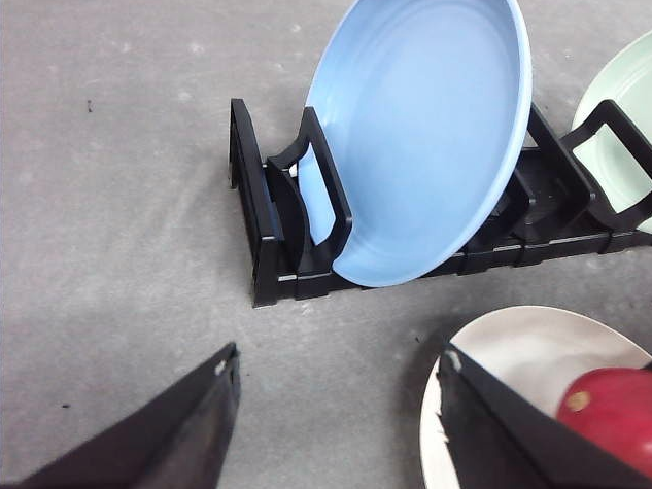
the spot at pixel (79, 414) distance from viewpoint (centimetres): 26.6
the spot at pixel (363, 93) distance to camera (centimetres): 34.7
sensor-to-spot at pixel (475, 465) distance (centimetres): 9.8
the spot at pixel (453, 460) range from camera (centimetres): 11.3
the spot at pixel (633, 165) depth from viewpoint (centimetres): 41.6
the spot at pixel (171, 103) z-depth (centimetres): 41.6
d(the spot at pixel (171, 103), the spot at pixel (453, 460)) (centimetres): 38.8
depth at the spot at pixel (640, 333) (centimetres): 36.3
